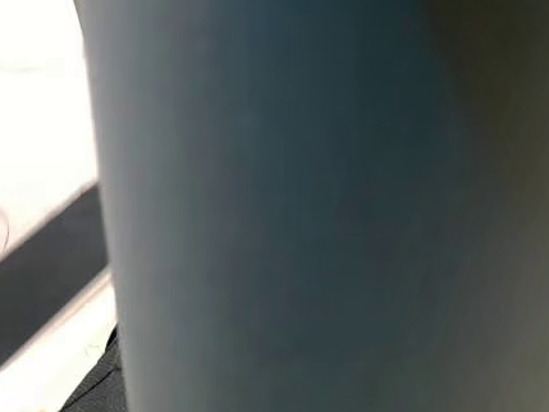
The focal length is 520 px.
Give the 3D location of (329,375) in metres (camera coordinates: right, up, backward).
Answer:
(0.005, -0.017, -0.051)

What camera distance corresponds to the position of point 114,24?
46 mm

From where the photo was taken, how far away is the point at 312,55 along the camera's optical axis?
0.042m

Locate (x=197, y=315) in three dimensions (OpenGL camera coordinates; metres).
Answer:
(-0.008, -0.011, -0.051)

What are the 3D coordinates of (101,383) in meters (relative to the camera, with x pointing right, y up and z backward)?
(-0.025, -0.026, -0.071)

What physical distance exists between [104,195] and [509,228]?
40mm

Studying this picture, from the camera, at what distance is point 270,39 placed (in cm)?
4.2

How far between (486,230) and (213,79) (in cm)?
2.7

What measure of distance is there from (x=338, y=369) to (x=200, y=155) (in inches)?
0.97

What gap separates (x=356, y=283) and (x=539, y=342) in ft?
0.066

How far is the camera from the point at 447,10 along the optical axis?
0.136ft

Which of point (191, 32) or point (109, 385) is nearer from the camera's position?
point (191, 32)

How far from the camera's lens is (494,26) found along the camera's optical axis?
0.042 meters

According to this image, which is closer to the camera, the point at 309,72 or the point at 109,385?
the point at 309,72

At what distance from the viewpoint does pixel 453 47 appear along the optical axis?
4.2 cm

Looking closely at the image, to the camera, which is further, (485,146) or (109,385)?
(109,385)

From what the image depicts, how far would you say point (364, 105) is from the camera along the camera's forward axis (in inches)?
1.68

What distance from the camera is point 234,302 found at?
1.94 inches

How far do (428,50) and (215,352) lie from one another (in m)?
0.034

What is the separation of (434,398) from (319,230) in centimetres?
2.2

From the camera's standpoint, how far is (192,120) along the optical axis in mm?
45
